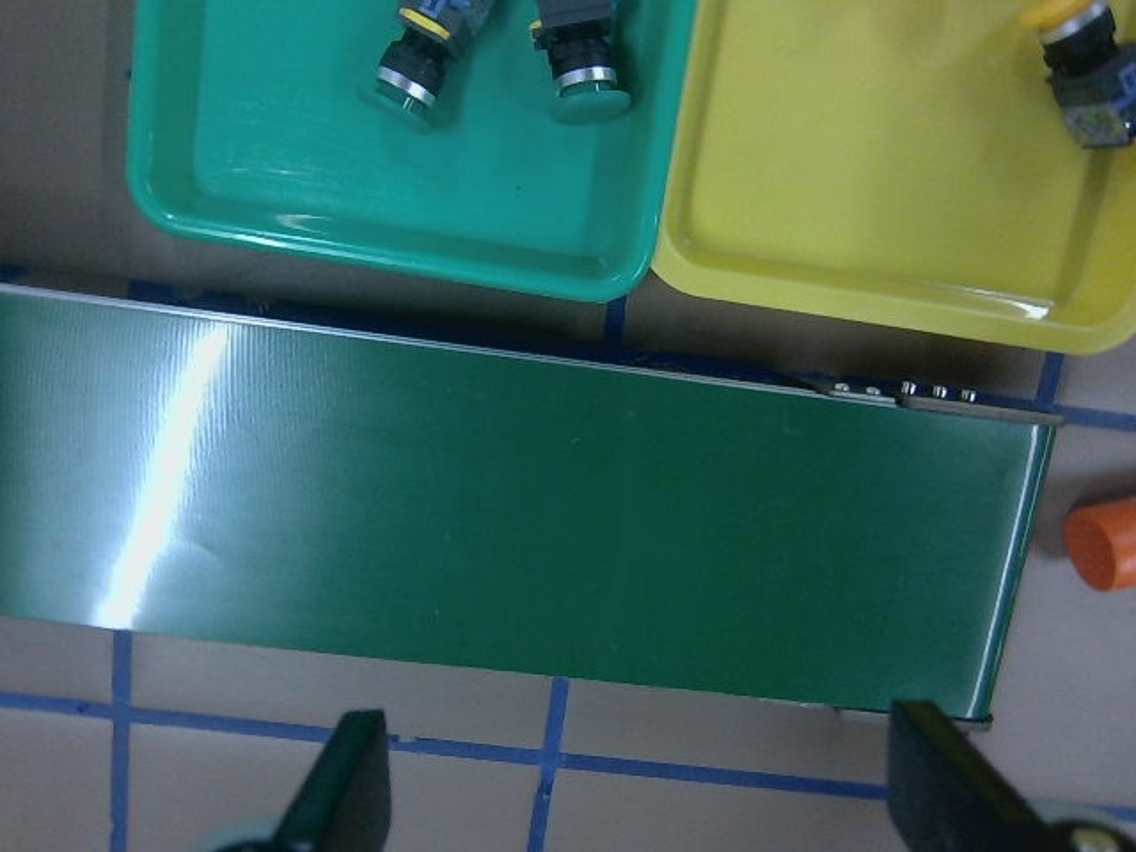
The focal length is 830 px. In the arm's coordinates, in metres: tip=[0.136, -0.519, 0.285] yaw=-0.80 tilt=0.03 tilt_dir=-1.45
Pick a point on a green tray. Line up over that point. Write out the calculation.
Green tray: pixel (267, 142)
Going straight down, the gripper lands at: (586, 490)
Error right in the picture ≈ -0.150 m
Error up in the picture ≈ 0.167 m
Picture right, in the arm's axes = (cos(yaw), sin(yaw)) = (cos(-0.80), sin(-0.80)) = (0.697, -0.717)
Picture up, in the arm's axes = (-sin(yaw), cos(yaw)) = (0.717, 0.697)
Move = error right × picture right + error up × picture up = -0.150 × (0.697, -0.717) + 0.167 × (0.717, 0.697) = (0.015, 0.224) m
New position = tip + move = (0.136, -0.519) + (0.015, 0.224) = (0.151, -0.295) m
Distance to move = √(0.015² + 0.224²) = 0.225 m
Lined up before moving (within 0.02 m)? 0.225 ≥ 0.02, so no
